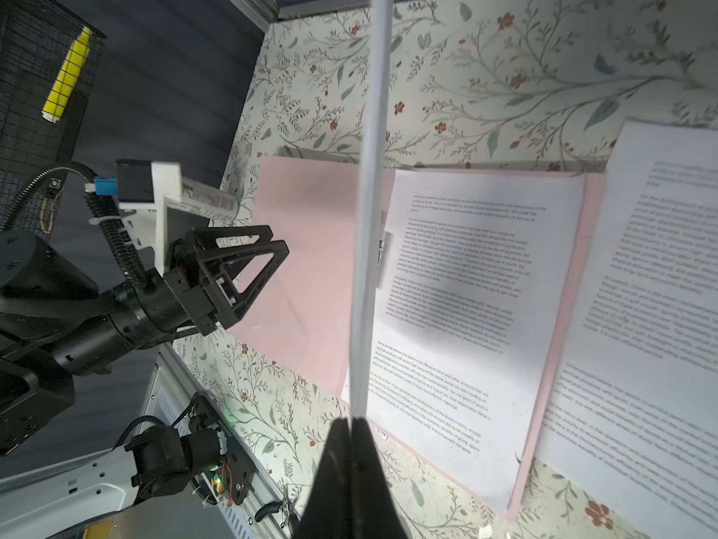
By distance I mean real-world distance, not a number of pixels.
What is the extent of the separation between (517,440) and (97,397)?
828mm

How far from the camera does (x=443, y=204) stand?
36.1 cm

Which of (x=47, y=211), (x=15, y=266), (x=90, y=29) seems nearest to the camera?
(x=15, y=266)

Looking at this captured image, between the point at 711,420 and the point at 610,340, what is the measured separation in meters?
0.07

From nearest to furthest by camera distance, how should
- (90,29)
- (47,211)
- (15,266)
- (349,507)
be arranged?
(349,507), (15,266), (90,29), (47,211)

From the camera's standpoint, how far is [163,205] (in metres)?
0.25

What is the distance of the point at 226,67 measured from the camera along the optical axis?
0.63m

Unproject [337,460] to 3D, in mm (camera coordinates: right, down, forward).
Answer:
(-5, 44, 75)

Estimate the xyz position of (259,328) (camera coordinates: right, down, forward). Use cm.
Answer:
(-17.7, 9.6, 53.1)

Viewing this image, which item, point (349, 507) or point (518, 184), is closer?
point (349, 507)

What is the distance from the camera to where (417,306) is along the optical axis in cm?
36.7

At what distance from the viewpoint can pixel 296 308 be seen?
0.48m

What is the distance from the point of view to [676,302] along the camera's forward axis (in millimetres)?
250

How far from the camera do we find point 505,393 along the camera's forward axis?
0.31 m

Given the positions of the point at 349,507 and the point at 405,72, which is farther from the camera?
the point at 405,72

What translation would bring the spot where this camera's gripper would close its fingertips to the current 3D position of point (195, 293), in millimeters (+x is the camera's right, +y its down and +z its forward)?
(-136, -30, 160)

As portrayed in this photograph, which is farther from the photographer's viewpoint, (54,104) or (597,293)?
(54,104)

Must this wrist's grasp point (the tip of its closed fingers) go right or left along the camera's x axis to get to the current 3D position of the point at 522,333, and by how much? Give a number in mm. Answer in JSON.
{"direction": "right", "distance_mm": 164}

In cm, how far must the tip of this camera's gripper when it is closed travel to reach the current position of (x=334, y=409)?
35.7

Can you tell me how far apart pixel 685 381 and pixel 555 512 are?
0.491 ft

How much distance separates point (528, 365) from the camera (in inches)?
11.75

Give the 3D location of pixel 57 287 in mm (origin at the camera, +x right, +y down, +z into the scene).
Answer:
(-219, 12, 214)

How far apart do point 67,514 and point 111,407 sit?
1.282ft

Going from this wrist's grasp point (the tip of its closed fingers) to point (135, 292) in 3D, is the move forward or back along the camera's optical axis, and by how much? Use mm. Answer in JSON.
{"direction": "forward", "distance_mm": 165}

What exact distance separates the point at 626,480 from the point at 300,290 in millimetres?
408

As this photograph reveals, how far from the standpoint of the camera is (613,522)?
10.16 inches

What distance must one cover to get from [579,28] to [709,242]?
0.734 ft
